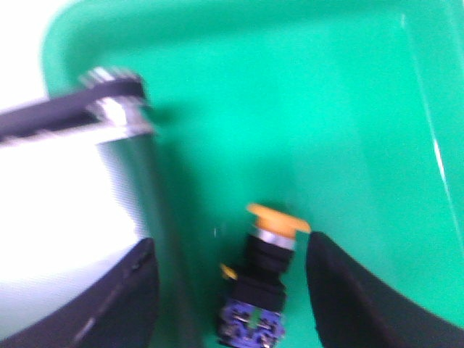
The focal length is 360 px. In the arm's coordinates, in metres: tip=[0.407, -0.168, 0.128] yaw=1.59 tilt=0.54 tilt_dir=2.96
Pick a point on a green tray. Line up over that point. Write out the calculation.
Green tray: at (348, 109)
Going straight down, the gripper lands at: (216, 245)
Error right in the image ≈ 0.094 m
Error up in the image ≈ 0.091 m
Image right, in the arm's axes = (cos(yaw), sin(yaw)) = (cos(1.59), sin(1.59)) = (-0.019, 1.000)
Image up, in the arm's axes = (-sin(yaw), cos(yaw)) = (-1.000, -0.019)
Move = error right × image right + error up × image up = 0.094 × (-0.019, 1.000) + 0.091 × (-1.000, -0.019) = (-0.093, 0.092) m
Target = tip + move = (0.407, -0.168) + (-0.093, 0.092) = (0.314, -0.076) m
Length of the move = √((-0.093)² + 0.092²) = 0.131 m
Already lined up (within 0.02 m)? 0.131 ≥ 0.02, so no
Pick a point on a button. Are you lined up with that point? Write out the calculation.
Button: at (264, 275)
Going straight down, the gripper lands at: (216, 245)
Error right in the image ≈ 0.026 m
Error up in the image ≈ -0.016 m
Image right, in the arm's axes = (cos(yaw), sin(yaw)) = (cos(1.59), sin(1.59)) = (-0.019, 1.000)
Image up, in the arm's axes = (-sin(yaw), cos(yaw)) = (-1.000, -0.019)
Move = error right × image right + error up × image up = 0.026 × (-0.019, 1.000) + (-0.016) × (-1.000, -0.019) = (0.016, 0.026) m
Target = tip + move = (0.407, -0.168) + (0.016, 0.026) = (0.423, -0.142) m
Length of the move = √(0.016² + 0.026²) = 0.031 m
Lined up (within 0.02 m)? 0.031 ≥ 0.02, so no
